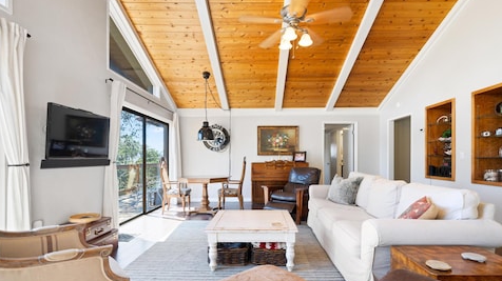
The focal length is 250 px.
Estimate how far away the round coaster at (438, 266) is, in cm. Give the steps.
Opposite edges: (424, 263), (451, 268)
Physical size ~ 14.9 cm
Size in pixels = sqrt((451 - 424)**2 + (268 - 263)**2) = 27 px
Distance = focal length * physical size / size in pixels = 250 * 14.9 / 27 = 138.0 cm
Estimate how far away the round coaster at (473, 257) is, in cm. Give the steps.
Opposite edges: (460, 254), (487, 259)
Physical size ~ 15.7 cm
Size in pixels = sqrt((487 - 460)**2 + (259 - 254)**2) = 27 px
Distance = focal length * physical size / size in pixels = 250 * 15.7 / 27 = 145.4 cm
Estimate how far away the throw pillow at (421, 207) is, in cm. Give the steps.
Opposite edges: (398, 216), (437, 215)
Physical size ~ 31.0 cm
Size in pixels = sqrt((437 - 398)**2 + (216 - 215)**2) = 39 px
Distance = focal length * physical size / size in pixels = 250 * 31.0 / 39 = 198.7 cm
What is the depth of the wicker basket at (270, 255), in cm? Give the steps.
Opposite edges: (250, 255), (286, 257)
Physical size ~ 36.4 cm
Size in pixels = sqrt((286 - 250)**2 + (257 - 255)**2) = 36 px
Distance = focal length * physical size / size in pixels = 250 * 36.4 / 36 = 252.8 cm
